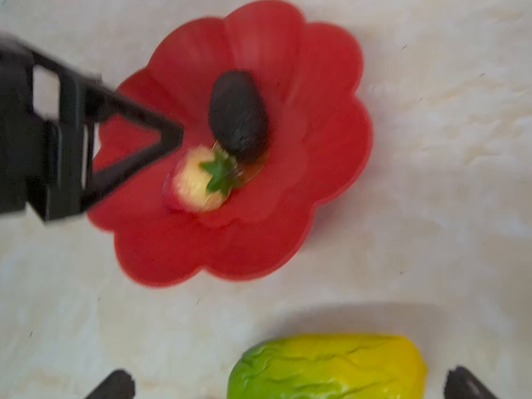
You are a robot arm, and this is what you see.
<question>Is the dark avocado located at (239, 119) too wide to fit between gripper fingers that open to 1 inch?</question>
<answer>yep</answer>
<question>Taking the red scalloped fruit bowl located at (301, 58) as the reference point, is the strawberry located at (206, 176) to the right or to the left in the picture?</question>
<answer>left</answer>
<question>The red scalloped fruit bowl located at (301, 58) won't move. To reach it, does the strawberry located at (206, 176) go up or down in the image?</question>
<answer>up</answer>
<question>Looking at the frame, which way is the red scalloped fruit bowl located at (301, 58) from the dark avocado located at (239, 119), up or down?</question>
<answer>up</answer>
